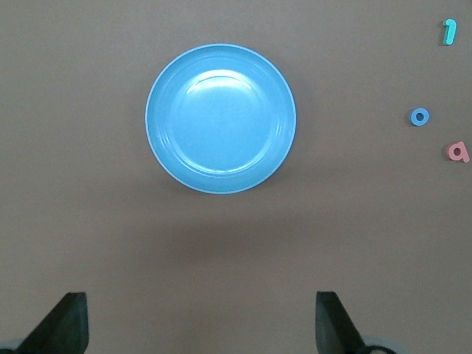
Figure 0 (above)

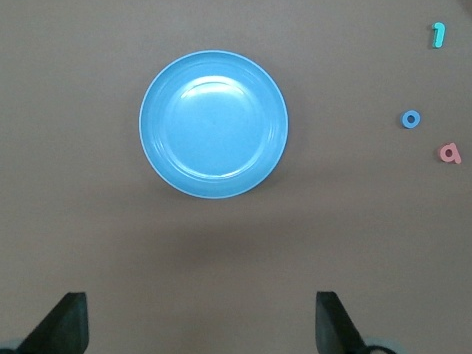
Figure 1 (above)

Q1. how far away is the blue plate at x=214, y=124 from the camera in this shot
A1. 53.3 cm

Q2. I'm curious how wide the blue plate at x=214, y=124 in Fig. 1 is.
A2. 19.8 cm

